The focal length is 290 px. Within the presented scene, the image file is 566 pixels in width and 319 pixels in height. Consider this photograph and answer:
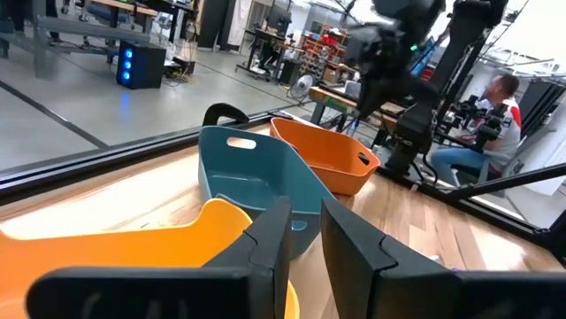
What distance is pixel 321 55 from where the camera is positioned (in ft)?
14.65

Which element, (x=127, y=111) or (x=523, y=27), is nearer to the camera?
(x=127, y=111)

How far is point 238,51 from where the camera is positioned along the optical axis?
5.25 metres

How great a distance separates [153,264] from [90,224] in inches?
3.62

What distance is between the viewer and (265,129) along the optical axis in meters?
0.74

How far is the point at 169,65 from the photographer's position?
4.24 metres

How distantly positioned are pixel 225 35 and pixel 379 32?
510.7cm

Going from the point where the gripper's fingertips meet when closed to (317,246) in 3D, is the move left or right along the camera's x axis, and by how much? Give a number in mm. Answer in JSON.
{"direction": "right", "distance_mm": 32}

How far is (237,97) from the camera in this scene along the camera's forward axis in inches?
170.91

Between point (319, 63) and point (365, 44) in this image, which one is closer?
point (365, 44)

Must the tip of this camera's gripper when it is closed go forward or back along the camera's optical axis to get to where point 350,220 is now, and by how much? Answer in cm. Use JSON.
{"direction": "back", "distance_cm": 2.5}

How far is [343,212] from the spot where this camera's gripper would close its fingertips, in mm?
21

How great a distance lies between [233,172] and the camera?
47.0 centimetres

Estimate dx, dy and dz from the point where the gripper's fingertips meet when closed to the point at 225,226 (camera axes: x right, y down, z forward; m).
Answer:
(-0.064, 0.040, 0.154)

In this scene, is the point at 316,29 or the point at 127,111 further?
the point at 316,29

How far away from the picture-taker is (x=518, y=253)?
58.6cm

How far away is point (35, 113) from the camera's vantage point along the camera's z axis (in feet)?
7.49

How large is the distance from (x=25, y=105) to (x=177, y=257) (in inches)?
115.81

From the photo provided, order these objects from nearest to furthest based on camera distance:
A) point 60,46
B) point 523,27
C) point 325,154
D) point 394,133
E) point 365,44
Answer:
point 365,44 → point 325,154 → point 394,133 → point 60,46 → point 523,27

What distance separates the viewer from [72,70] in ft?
11.00

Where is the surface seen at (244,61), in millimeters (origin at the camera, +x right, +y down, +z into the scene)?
(-748, -1857, 5307)

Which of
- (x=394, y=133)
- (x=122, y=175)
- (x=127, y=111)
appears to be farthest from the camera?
(x=127, y=111)

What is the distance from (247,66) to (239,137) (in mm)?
5072

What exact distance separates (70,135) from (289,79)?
3.44 metres

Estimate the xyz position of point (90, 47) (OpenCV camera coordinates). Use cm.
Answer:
(-241.7, -142.3, 352.9)

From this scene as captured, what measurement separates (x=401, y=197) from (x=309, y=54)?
433.9 centimetres

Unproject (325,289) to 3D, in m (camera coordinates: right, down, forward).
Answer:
(0.044, 0.139, 0.312)
